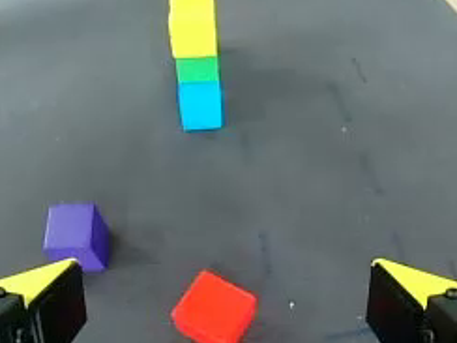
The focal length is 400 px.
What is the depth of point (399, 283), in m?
0.085
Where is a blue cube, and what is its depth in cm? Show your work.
Location: (201, 113)
Opposite edges: (198, 83), (202, 128)
Size in pixels = √((202 - 198)² + (128 - 83)²) = 45 px
Physical size ≈ 3.4 cm
Distance = focal length × physical size / size in pixels = 400 × 3.4 / 45 = 30.2 cm
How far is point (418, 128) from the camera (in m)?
0.297
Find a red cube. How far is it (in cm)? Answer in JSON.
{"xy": [214, 313], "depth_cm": 17.2}
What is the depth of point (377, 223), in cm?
23.7
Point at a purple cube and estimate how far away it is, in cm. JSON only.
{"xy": [75, 233], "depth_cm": 20.2}
